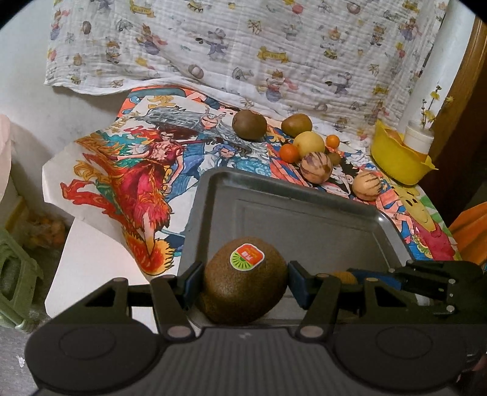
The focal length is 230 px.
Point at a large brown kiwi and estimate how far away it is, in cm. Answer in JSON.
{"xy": [245, 279], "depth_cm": 13.0}
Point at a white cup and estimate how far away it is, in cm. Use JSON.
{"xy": [418, 140], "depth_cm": 41.1}
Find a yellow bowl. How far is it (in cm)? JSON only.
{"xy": [399, 158], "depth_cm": 44.8}
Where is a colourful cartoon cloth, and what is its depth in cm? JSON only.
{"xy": [137, 171], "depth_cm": 23.5}
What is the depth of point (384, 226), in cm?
31.4
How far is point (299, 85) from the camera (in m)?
0.457
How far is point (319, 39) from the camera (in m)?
0.374
